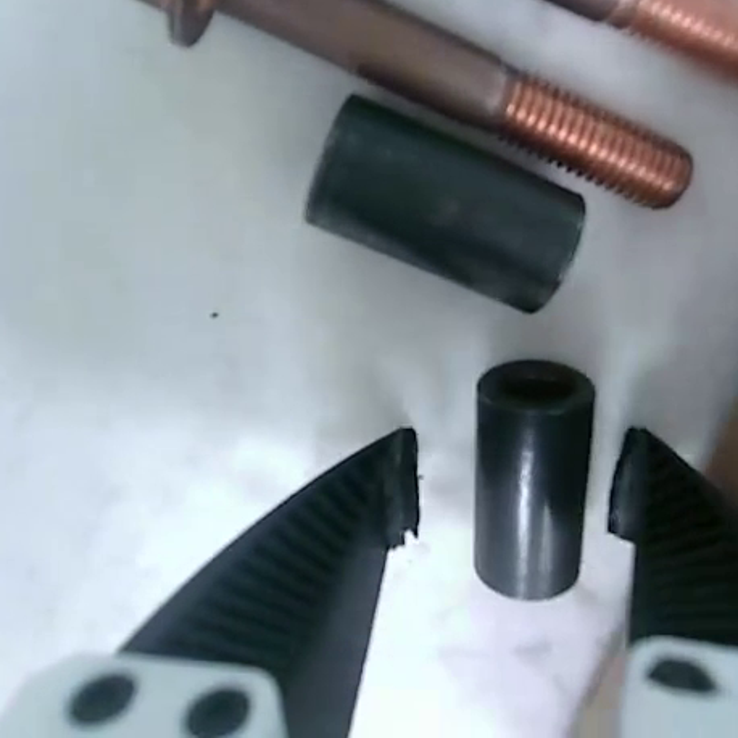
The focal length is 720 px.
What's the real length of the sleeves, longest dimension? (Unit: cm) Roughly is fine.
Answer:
4 cm
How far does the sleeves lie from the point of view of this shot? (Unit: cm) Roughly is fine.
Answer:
11 cm
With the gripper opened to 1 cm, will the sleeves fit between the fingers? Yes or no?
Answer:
no
